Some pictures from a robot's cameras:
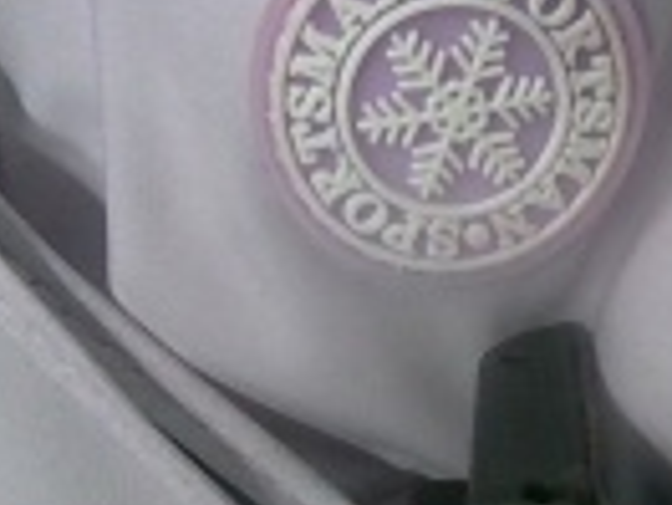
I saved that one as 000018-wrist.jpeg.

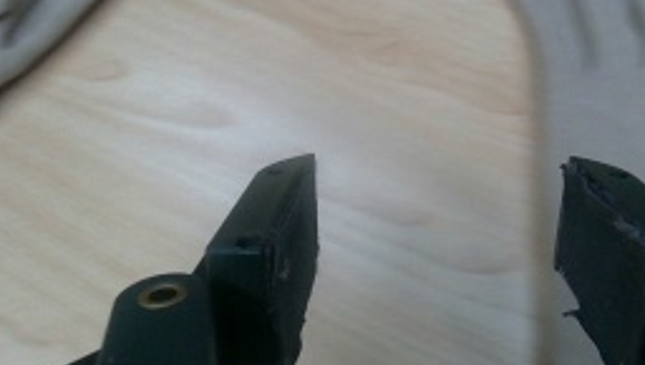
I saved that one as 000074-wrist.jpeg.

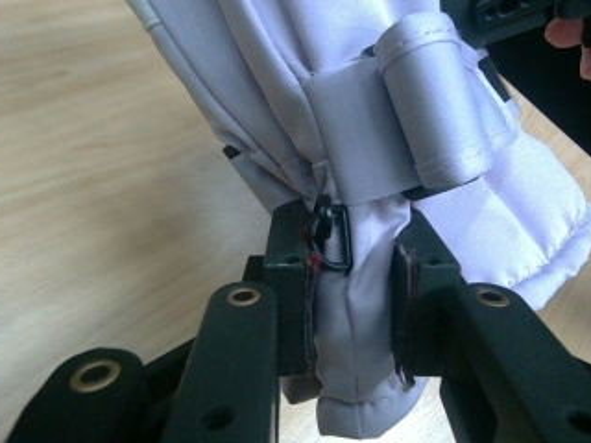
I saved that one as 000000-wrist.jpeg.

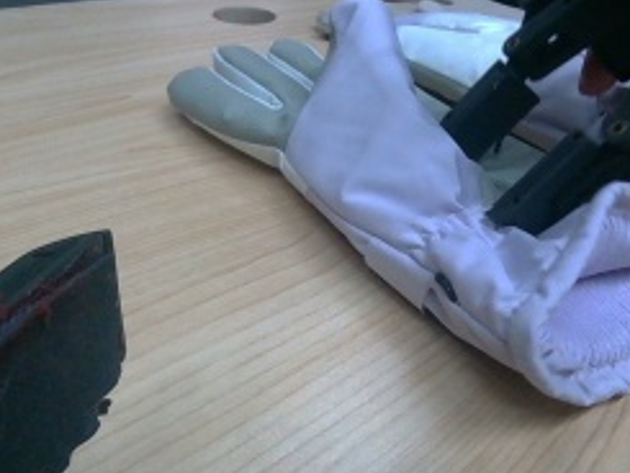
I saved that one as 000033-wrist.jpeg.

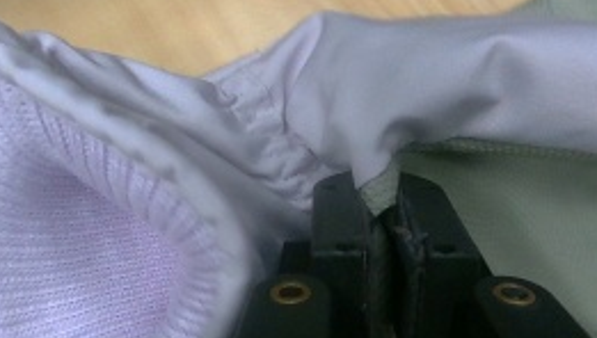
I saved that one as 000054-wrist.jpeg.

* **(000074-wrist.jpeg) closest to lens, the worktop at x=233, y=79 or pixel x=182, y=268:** Pixel x=182, y=268
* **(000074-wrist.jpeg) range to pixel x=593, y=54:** 7.6 inches
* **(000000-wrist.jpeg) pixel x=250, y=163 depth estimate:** 4.2 inches
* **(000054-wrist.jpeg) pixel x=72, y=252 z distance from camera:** 6.5 inches
